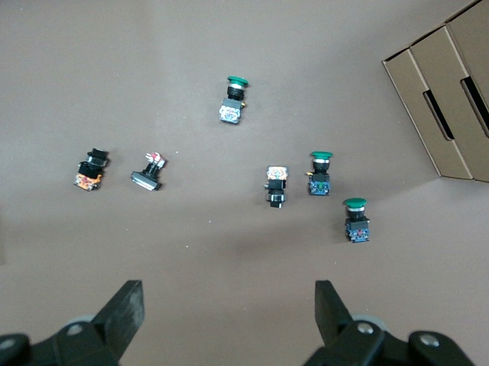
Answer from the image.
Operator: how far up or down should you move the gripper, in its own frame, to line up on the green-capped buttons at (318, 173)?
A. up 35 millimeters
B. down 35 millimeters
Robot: A
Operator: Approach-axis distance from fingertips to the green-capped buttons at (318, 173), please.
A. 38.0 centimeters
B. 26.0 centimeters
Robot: A
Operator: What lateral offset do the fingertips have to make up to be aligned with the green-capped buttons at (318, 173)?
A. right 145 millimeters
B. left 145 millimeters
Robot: A
